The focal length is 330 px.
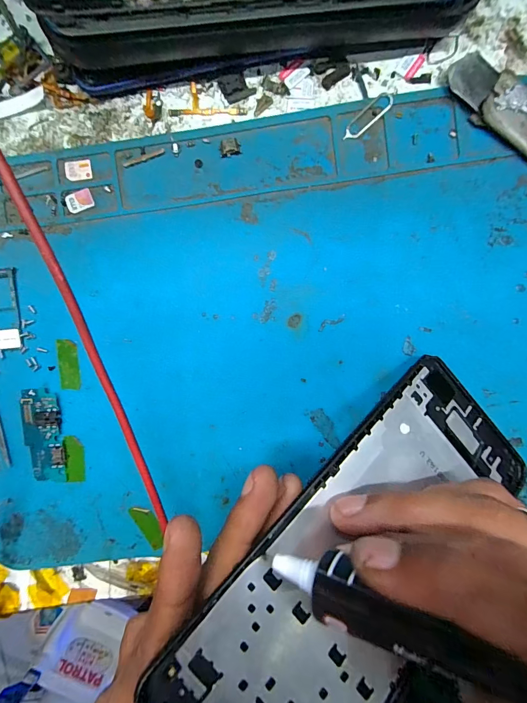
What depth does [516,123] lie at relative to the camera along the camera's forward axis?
14.4cm

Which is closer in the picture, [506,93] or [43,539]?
[506,93]

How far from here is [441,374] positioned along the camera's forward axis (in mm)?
150

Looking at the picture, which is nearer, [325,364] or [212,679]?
[212,679]

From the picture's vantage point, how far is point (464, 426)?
15.0 cm

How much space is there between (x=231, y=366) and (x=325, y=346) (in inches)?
1.81

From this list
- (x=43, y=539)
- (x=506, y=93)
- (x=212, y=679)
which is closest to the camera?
(x=212, y=679)

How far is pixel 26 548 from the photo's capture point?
16.6 centimetres

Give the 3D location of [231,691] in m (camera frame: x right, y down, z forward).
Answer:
(-0.010, 0.103, 0.101)

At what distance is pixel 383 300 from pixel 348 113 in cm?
8.6

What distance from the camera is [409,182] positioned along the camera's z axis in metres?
0.152

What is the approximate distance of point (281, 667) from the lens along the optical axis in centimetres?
10.6

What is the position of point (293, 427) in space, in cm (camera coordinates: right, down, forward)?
(1.5, 3.6, 16.0)

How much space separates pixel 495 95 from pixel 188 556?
0.215 meters

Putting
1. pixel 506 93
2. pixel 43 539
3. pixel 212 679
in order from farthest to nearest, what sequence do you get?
pixel 43 539 > pixel 506 93 > pixel 212 679

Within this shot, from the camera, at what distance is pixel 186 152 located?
15.4cm

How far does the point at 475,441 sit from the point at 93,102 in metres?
0.235

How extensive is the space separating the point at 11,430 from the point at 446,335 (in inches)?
8.36

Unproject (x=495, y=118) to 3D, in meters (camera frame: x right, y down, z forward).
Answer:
(0.100, -0.101, 0.144)

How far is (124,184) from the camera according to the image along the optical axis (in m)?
0.156

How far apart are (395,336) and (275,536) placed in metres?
0.101

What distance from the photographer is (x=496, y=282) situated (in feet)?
0.506
